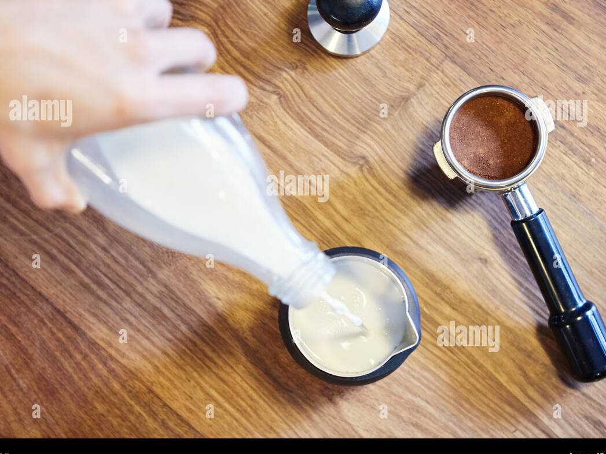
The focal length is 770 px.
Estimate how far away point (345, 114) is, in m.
0.58
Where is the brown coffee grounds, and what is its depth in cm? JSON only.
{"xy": [492, 137], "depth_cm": 54.3}
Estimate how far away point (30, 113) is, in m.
0.36
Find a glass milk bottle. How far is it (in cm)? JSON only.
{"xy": [200, 198], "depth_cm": 40.9}
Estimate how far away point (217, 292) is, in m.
0.57
